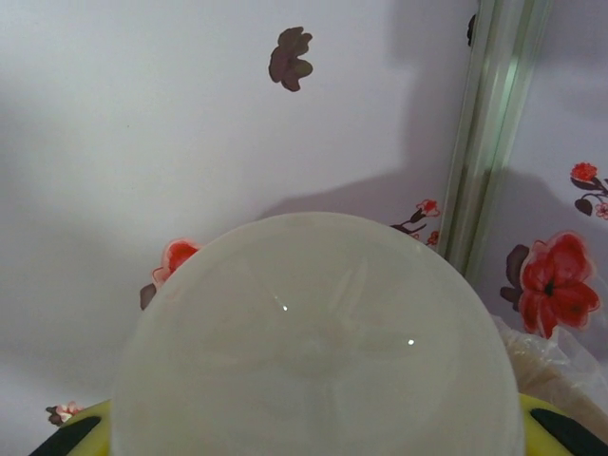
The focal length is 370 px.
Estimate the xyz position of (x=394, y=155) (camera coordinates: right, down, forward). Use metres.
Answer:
(0.080, -0.066, 0.335)

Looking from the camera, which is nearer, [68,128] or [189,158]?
[68,128]

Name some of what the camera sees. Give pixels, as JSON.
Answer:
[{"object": "held bottle", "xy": [318, 332]}]

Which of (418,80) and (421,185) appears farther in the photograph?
(421,185)

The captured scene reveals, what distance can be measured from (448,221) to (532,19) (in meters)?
0.192

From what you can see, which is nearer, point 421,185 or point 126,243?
point 126,243

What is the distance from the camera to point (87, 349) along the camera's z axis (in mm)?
348

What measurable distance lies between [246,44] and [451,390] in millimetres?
246

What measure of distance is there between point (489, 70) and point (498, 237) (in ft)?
0.519

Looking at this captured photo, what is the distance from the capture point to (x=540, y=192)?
12.15 inches

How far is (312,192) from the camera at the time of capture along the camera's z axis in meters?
0.330

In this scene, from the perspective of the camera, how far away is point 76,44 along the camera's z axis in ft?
0.721

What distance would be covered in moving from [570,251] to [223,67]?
0.303 m

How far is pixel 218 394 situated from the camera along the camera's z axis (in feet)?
0.234

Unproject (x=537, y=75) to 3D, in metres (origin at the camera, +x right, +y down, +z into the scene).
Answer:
(0.179, -0.119, 0.284)

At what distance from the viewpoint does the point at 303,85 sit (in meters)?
0.276

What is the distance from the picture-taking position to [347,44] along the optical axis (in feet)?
0.880

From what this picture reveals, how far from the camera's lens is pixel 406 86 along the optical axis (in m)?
0.301
